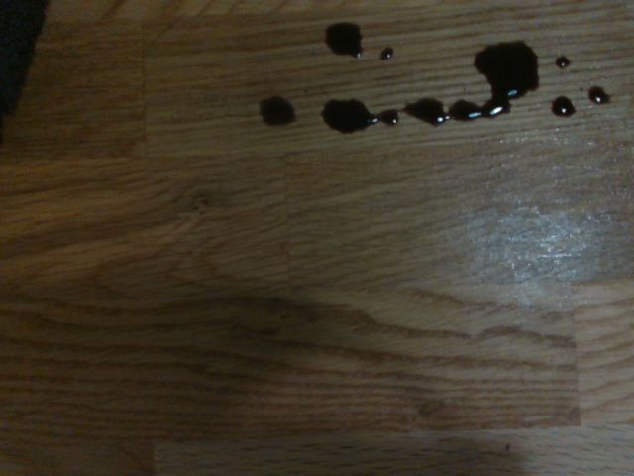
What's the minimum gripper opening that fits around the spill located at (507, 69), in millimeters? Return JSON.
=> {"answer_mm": 19}
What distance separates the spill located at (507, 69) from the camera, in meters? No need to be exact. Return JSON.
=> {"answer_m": 0.21}
